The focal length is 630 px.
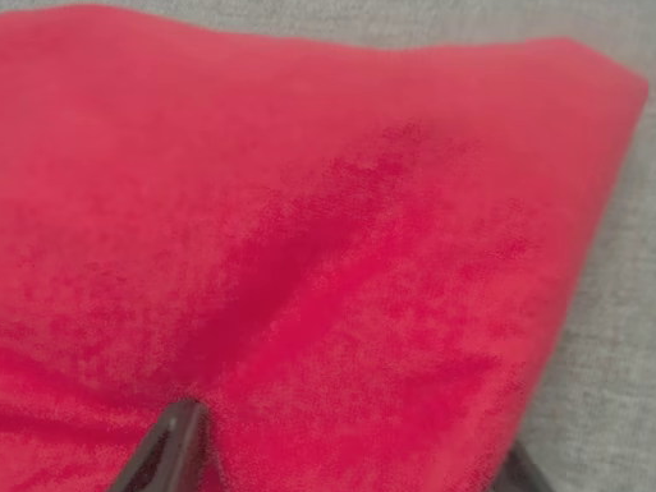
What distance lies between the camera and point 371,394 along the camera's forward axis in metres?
0.09

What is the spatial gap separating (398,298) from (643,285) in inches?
1.54

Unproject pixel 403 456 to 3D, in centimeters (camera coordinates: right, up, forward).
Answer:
(1.0, -2.9, 8.4)

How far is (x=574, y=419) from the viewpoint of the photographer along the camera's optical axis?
0.09 m

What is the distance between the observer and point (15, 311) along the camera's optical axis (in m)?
0.10

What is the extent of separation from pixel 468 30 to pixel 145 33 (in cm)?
7.0

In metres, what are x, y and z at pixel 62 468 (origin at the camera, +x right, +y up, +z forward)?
(-0.042, -0.035, 0.096)

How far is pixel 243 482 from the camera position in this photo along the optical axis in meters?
0.09

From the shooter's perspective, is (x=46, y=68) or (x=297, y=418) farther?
(x=46, y=68)

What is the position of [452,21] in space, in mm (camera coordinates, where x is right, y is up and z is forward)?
(28, 51, 150)

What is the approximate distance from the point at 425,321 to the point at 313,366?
1.8 cm

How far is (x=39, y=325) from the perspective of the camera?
0.333 feet

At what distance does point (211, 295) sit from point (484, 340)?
0.04 meters

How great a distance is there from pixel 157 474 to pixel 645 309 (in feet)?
0.25

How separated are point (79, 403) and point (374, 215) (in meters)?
0.06

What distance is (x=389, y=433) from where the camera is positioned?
0.282 feet

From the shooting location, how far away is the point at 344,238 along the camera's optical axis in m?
0.10

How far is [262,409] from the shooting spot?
0.311 ft

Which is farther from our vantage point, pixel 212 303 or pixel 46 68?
pixel 46 68

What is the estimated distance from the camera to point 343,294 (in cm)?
9.7
